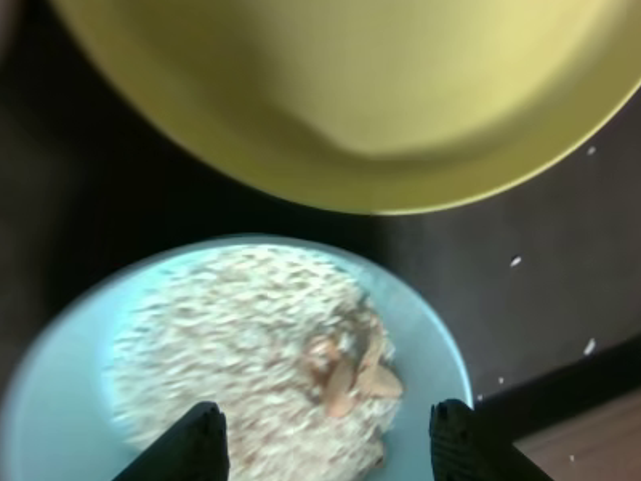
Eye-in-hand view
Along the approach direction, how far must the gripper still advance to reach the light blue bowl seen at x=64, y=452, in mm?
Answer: 25mm ahead.
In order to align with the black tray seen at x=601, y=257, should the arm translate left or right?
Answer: That's right.
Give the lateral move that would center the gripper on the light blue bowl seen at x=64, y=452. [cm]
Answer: Close to 7cm to the left.
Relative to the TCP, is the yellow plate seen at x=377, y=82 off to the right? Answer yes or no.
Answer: yes
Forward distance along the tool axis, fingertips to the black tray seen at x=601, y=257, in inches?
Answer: 4in from the fingertips.
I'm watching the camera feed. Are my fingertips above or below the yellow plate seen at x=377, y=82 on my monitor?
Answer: In the shot, the fingertips are below the yellow plate seen at x=377, y=82.
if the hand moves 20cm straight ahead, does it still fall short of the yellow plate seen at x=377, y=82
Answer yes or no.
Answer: no
